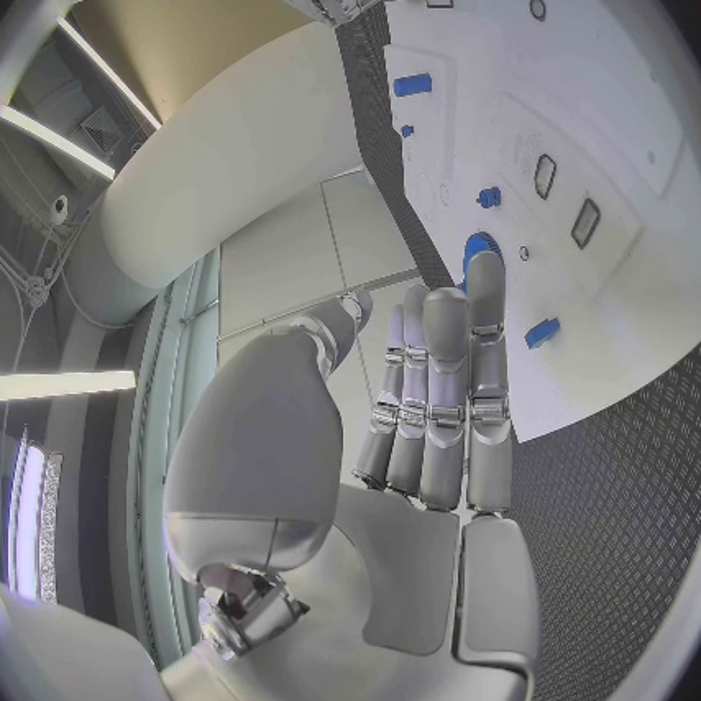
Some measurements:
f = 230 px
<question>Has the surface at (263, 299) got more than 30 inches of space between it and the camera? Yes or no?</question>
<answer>yes</answer>
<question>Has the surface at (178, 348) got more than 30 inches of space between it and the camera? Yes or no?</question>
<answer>yes</answer>
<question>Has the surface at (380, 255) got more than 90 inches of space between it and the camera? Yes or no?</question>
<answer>no</answer>
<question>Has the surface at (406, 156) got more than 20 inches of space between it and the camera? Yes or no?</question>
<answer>no</answer>
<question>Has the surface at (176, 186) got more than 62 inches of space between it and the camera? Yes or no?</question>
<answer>no</answer>
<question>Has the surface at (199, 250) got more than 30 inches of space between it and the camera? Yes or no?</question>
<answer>yes</answer>
